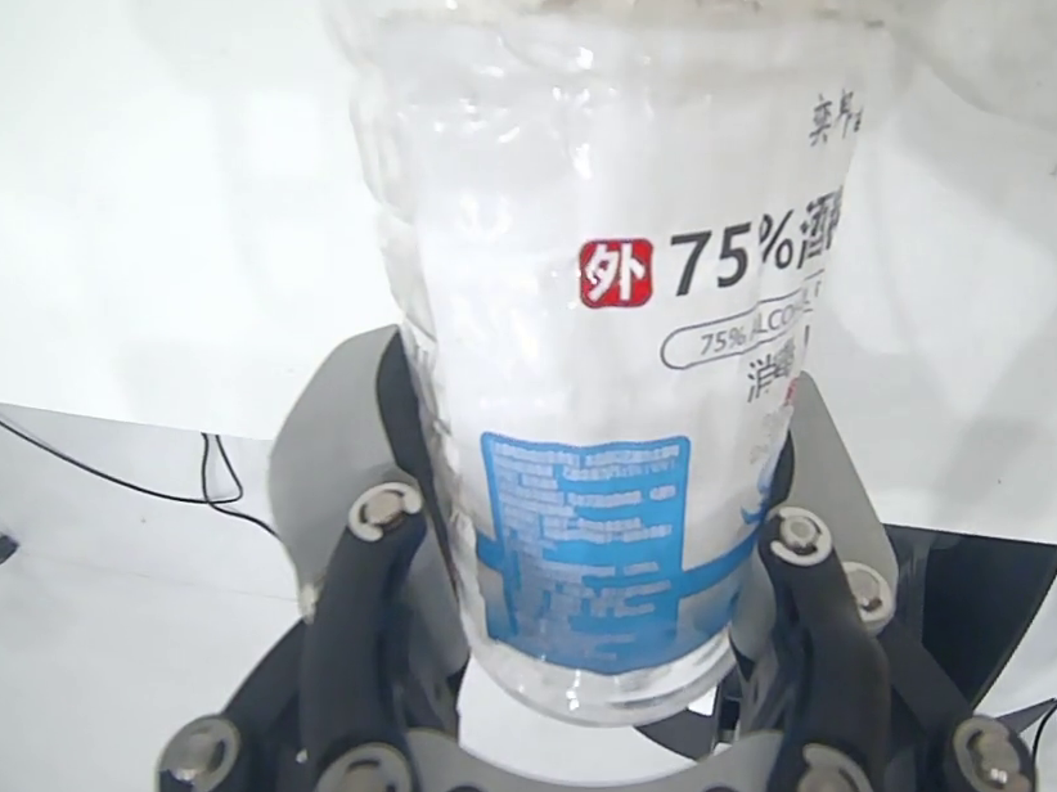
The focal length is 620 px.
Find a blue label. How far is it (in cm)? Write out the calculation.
Location: (585, 549)
Opposite edges: (478, 552), (744, 557)
Size in the image = sqrt((744 - 478)^2 + (557 - 552)^2) = 266 px
True size ≈ 4.0 cm
Depth = focal length * true size / size in the image = 620 * 4.0 / 266 = 9.3 cm
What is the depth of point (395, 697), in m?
0.070
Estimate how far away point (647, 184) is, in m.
0.060
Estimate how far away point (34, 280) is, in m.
0.174
